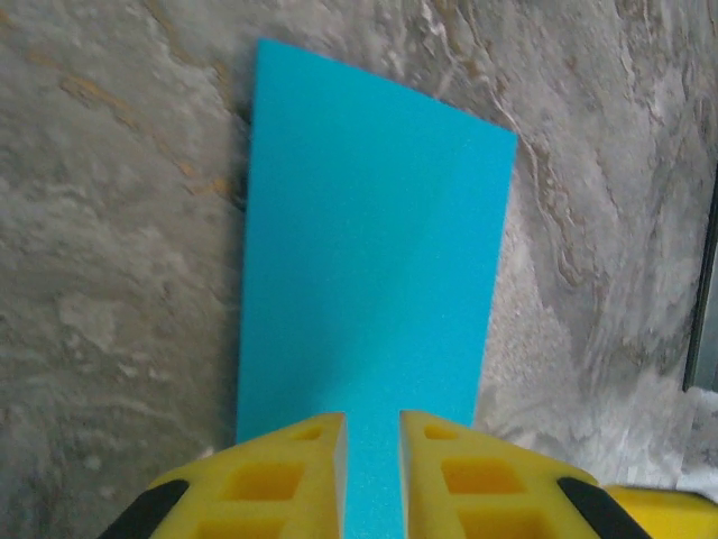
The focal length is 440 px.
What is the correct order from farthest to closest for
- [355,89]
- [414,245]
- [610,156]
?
[610,156]
[414,245]
[355,89]

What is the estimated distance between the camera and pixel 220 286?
8.6 centimetres

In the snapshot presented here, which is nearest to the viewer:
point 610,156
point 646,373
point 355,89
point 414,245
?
point 355,89

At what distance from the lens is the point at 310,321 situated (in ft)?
0.330

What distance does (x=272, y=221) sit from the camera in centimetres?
8.9

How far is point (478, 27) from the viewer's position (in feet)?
0.402

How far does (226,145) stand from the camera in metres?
0.081

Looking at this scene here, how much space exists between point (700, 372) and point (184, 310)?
49.1 centimetres

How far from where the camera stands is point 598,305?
0.229 metres

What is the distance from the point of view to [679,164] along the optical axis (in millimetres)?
278

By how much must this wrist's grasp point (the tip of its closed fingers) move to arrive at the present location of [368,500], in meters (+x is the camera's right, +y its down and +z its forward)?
(0.000, 0.033, 0.036)

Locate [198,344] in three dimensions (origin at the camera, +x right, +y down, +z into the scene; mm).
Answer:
(-32, 14, 85)

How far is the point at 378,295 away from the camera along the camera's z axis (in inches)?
4.49

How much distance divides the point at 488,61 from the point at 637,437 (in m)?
0.343

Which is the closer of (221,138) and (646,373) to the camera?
(221,138)

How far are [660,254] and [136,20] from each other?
0.320m

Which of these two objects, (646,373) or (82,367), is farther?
(646,373)

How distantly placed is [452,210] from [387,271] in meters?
0.029

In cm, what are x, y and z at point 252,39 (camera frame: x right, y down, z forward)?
(-2.1, -4.3, 8.1)

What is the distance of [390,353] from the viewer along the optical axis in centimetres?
12.2

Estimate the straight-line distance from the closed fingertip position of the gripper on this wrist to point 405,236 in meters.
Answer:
0.051

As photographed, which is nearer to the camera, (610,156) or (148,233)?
(148,233)

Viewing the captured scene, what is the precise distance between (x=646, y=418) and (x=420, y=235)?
0.339 m

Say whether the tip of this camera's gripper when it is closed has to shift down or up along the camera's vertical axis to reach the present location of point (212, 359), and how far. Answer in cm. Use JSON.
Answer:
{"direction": "up", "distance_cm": 1.7}

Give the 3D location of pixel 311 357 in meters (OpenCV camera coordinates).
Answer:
(-0.012, 0.020, 0.103)

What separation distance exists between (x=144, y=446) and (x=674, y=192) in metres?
0.326

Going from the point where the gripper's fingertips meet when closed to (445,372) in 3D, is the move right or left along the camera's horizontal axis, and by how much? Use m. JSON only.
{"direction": "right", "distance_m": 0.025}
